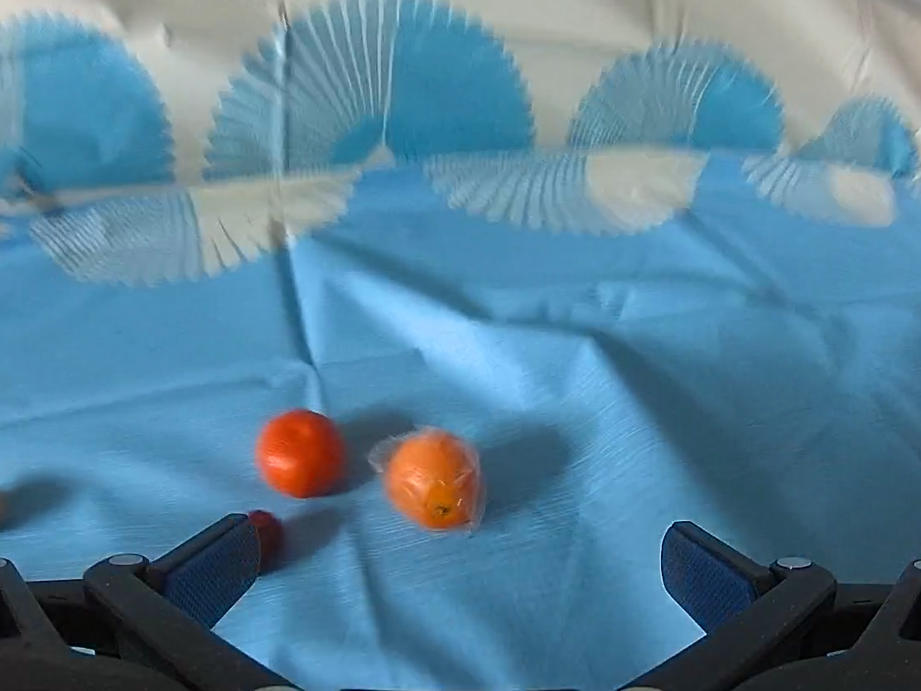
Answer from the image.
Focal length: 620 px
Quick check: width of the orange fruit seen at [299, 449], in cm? 3.6 cm
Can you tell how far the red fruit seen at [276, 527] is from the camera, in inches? 9.0 in
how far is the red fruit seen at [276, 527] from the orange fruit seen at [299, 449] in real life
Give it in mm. 32 mm
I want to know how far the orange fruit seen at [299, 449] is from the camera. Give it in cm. 23.9 cm
